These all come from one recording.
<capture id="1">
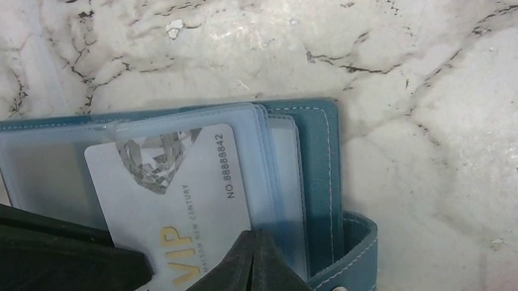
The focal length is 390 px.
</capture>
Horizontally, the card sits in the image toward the left.
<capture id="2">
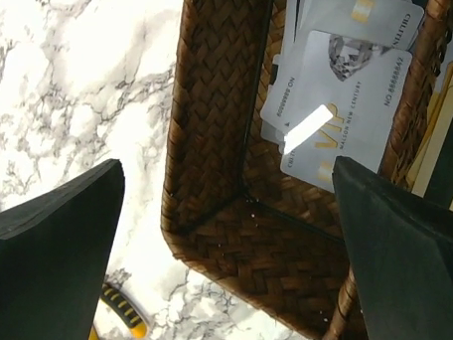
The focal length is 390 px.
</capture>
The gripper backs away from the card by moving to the left.
